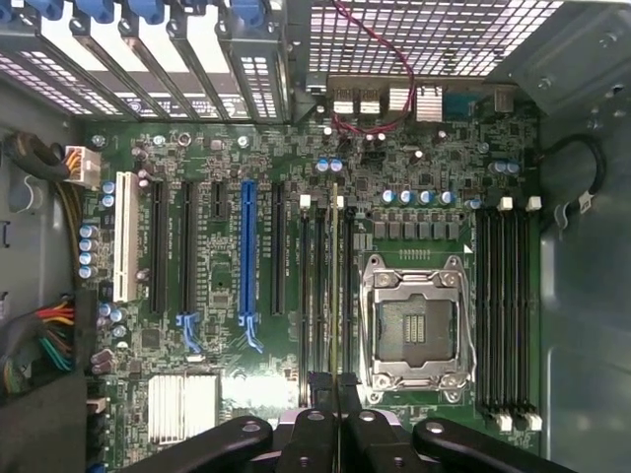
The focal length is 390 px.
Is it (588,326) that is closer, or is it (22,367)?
(22,367)

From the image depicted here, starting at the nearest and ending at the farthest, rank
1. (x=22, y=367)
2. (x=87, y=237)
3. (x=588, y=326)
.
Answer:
1. (x=22, y=367)
2. (x=588, y=326)
3. (x=87, y=237)

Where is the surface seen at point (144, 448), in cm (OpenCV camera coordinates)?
(-11.7, 14.3, 26.4)

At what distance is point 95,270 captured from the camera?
0.26 meters

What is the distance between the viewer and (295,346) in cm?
26.9

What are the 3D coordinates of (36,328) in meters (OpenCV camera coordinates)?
(-0.154, 0.049, 0.213)

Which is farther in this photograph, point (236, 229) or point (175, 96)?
point (236, 229)

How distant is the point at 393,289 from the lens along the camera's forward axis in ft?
0.87

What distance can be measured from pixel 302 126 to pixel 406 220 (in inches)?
3.90

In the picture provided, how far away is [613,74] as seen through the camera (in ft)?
0.59

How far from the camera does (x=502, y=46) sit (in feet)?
0.67

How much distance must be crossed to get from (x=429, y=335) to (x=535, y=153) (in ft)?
0.49

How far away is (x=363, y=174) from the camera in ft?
0.90

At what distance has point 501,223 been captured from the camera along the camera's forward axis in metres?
0.27

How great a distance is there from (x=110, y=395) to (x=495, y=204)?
294 millimetres

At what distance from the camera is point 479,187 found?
277 mm

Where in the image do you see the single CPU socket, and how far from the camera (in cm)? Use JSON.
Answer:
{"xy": [416, 320], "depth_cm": 27.0}

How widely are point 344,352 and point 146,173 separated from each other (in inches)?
7.15
